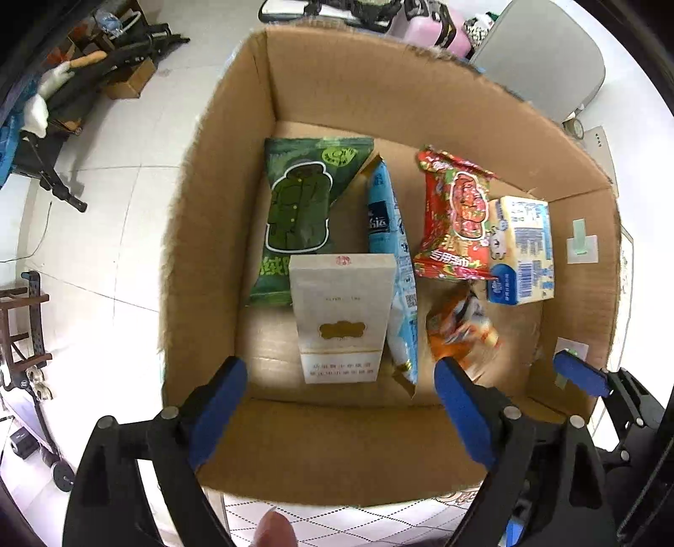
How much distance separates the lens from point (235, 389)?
9.6cm

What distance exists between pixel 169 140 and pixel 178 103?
233 mm

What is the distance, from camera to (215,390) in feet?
0.266

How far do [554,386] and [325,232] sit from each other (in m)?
0.326

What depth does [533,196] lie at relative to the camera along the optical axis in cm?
25.8

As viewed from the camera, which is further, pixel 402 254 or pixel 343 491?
pixel 402 254

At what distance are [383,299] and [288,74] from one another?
7.15 inches

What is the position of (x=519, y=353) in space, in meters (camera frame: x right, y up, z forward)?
(0.226, -0.084, 0.265)

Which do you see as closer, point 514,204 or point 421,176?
point 514,204

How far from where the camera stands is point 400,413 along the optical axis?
22.3 centimetres

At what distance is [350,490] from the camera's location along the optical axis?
12.0 cm

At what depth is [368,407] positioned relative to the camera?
0.756 feet

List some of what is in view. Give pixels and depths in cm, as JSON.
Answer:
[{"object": "cardboard box", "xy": [337, 446], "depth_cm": 16.4}]

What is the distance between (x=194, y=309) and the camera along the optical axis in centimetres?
12.5

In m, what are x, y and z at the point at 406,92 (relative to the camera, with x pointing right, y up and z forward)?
(0.050, 0.153, 0.155)

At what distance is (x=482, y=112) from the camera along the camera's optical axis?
0.155 m

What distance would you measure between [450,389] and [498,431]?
3.4cm
